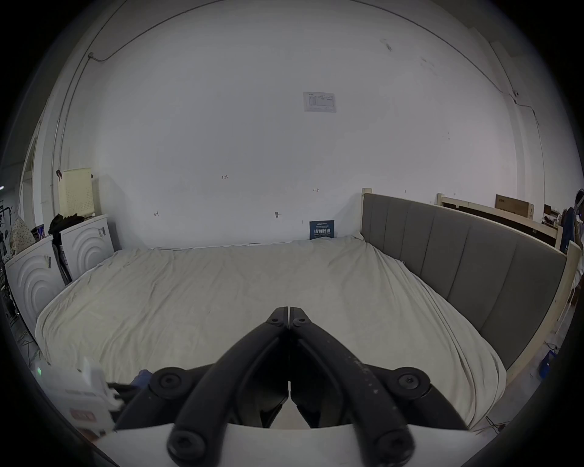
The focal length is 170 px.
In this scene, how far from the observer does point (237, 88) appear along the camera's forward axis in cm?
88.3

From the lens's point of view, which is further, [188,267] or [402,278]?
[188,267]

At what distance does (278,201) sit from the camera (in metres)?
1.140

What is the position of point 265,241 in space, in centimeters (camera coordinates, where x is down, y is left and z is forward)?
(5.1, 18.8, 120.4)

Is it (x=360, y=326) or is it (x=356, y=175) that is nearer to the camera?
(x=360, y=326)

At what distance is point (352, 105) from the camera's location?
96.7cm

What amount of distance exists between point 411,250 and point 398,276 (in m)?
0.121

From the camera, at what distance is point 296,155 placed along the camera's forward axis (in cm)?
106.1

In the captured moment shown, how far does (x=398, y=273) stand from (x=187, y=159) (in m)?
1.409

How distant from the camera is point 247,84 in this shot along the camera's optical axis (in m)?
0.883

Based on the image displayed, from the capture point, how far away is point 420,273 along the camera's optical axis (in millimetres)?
519

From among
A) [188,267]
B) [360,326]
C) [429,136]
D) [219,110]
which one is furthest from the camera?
[429,136]

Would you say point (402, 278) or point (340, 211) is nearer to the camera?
point (402, 278)

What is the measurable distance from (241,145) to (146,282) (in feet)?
3.218

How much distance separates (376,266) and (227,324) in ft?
2.009

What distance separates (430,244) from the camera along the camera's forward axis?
1.557 feet

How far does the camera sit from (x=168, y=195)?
1.067 metres

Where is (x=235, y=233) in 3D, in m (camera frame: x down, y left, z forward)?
(-0.001, 0.399, 1.178)

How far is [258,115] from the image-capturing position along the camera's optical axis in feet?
3.161

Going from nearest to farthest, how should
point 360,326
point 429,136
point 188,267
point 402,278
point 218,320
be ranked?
point 360,326
point 218,320
point 402,278
point 188,267
point 429,136

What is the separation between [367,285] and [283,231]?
0.734 meters

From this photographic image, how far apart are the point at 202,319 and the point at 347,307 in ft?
1.489

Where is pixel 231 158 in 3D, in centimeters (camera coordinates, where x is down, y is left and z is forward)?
(-50.5, 40.1, 103.7)
